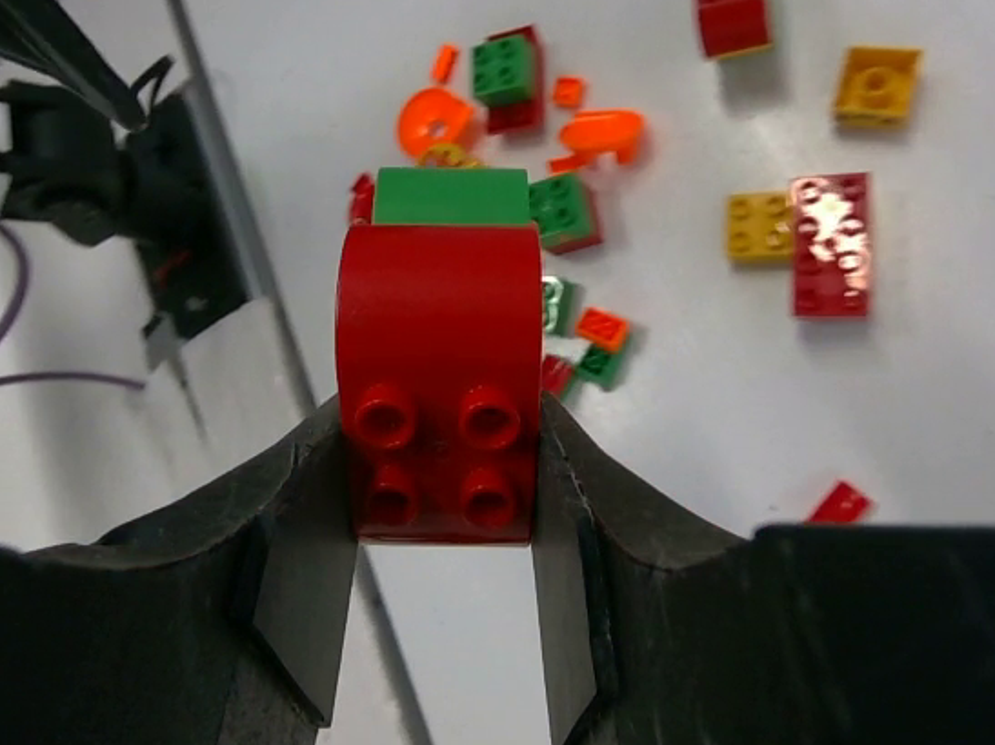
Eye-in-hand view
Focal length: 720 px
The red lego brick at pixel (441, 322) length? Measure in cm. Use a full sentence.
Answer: The longest side of the red lego brick at pixel (441, 322) is approximately 5.4 cm.
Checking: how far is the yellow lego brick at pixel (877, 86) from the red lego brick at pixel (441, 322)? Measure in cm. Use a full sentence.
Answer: The distance separating the yellow lego brick at pixel (877, 86) and the red lego brick at pixel (441, 322) is roughly 31.5 cm.
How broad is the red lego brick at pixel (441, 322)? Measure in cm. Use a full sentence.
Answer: The physical width of the red lego brick at pixel (441, 322) comes out to 3.1 cm.
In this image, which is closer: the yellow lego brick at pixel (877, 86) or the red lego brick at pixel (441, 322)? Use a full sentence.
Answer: For the yellow lego brick at pixel (877, 86) versus the red lego brick at pixel (441, 322), closer to the camera is the red lego brick.
